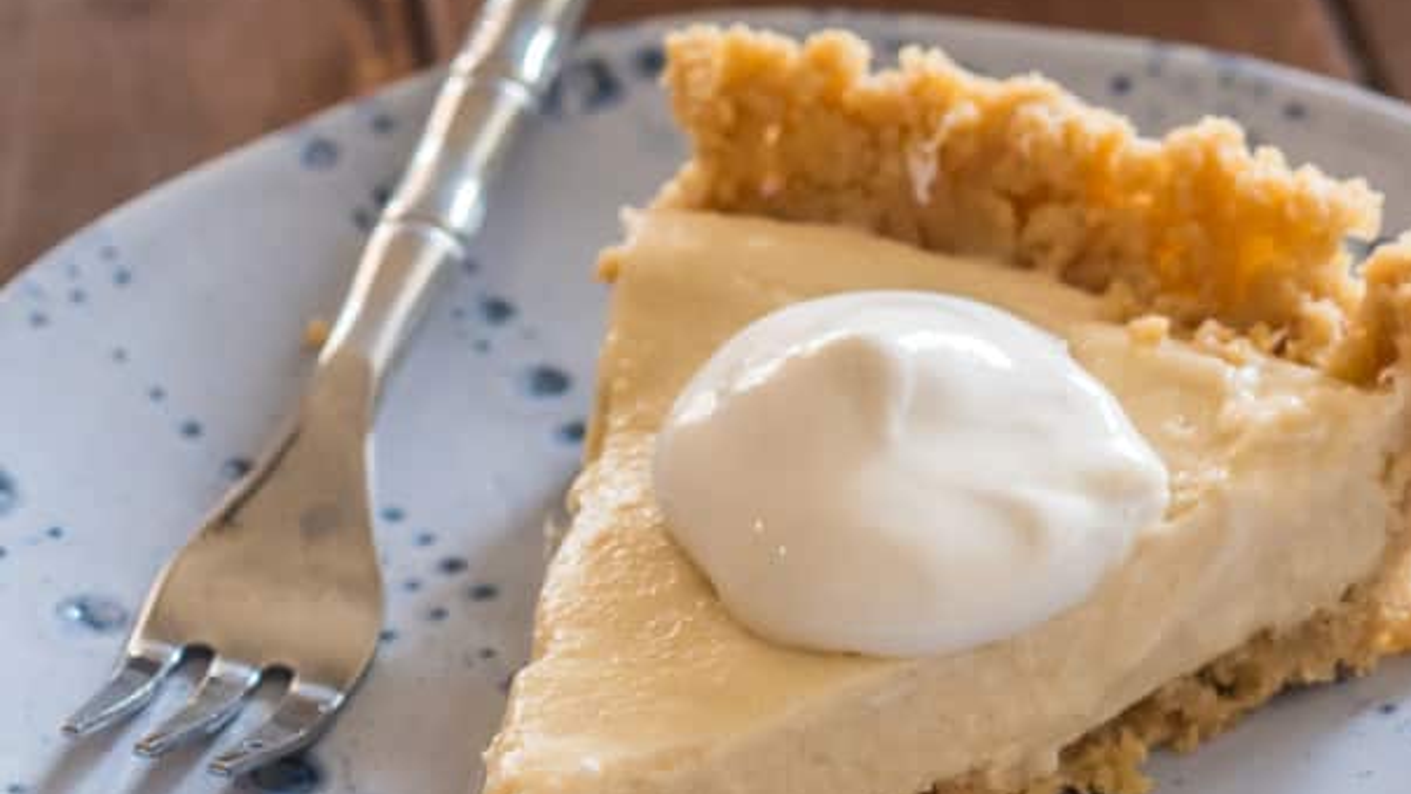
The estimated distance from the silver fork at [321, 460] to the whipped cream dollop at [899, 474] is 7.6 centimetres.
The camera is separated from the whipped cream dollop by 49.6 centimetres.
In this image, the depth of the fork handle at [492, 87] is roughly 58.2 centimetres.
